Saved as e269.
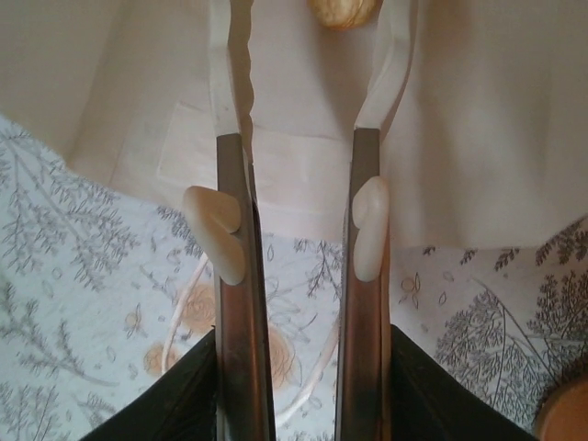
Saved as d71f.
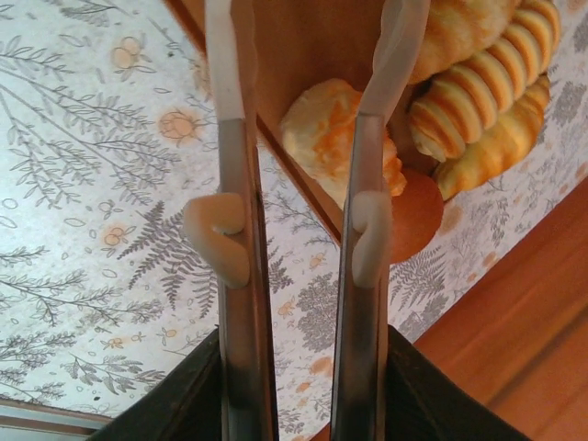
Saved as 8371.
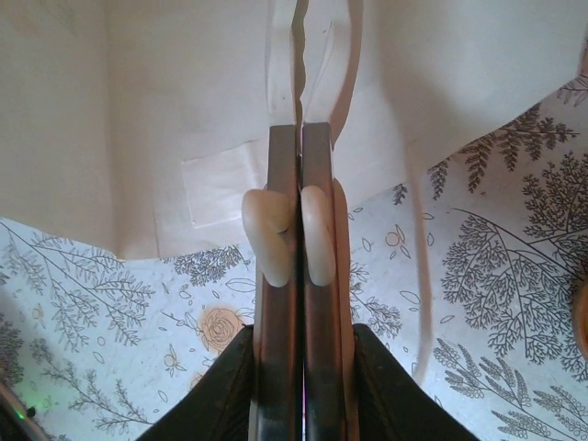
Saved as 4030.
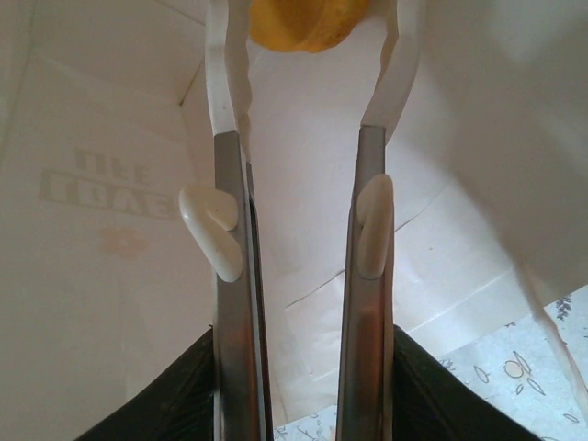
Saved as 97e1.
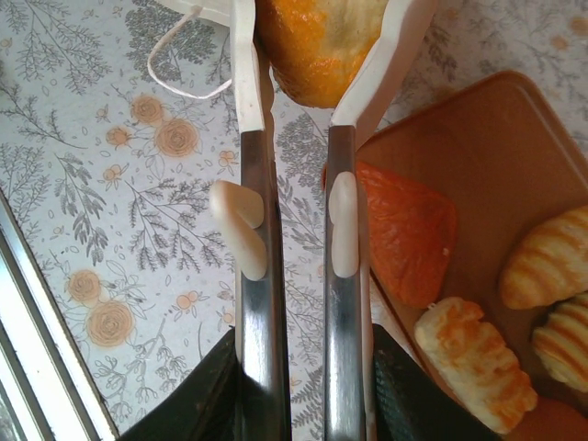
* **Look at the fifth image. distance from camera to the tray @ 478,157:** 37.1 cm
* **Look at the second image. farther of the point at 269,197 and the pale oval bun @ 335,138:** the point at 269,197
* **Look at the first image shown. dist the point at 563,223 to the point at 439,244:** 6.4 cm
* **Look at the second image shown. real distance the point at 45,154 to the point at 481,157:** 33.0 cm
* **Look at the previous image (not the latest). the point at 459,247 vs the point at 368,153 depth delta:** 7.6 cm
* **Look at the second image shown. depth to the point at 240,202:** 8.4 cm
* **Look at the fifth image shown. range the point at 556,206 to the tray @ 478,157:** 9.7 cm
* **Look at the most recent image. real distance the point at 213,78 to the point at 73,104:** 13.7 cm
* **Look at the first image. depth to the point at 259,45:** 20.3 cm
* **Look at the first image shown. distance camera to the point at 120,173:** 21.4 cm
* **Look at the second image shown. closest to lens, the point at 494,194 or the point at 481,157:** the point at 481,157
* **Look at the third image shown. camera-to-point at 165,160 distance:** 22.8 cm
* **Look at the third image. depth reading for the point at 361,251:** 19.8 cm
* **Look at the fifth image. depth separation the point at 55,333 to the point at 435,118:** 7.1 cm
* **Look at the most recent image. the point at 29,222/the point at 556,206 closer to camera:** the point at 29,222
